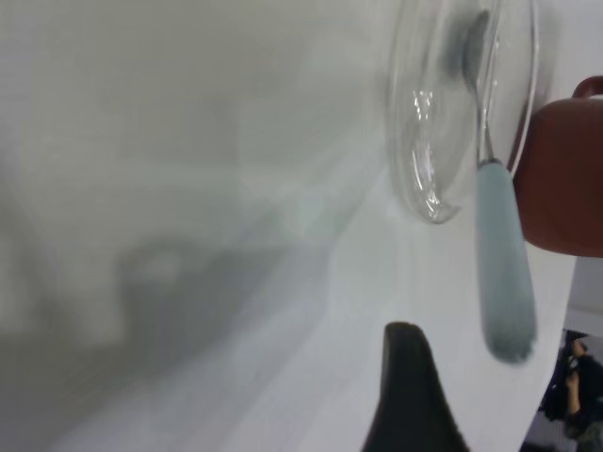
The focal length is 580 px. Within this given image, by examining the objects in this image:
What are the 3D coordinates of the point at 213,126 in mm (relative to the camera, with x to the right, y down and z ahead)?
(-17, -20, 106)

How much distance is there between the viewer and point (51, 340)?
0.281 feet

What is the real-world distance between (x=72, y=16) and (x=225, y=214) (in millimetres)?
47

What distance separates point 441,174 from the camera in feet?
0.728

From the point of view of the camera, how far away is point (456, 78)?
0.216 m

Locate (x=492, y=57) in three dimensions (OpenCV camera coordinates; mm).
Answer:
(80, -76, 253)

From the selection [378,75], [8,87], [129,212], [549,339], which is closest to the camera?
[8,87]

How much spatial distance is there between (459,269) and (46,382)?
219 mm

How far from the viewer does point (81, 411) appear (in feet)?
0.307

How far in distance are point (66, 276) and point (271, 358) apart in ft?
0.218

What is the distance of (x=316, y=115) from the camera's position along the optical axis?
0.136m

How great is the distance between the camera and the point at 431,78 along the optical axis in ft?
0.635

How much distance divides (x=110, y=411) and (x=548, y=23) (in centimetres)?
34.5

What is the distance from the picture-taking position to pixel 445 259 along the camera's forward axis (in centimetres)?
25.1

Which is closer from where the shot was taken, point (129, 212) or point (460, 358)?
point (129, 212)

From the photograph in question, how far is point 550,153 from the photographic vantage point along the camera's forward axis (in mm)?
318

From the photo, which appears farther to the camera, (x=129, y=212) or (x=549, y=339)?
(x=549, y=339)

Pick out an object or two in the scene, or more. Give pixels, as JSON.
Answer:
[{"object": "person", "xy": [576, 376]}]
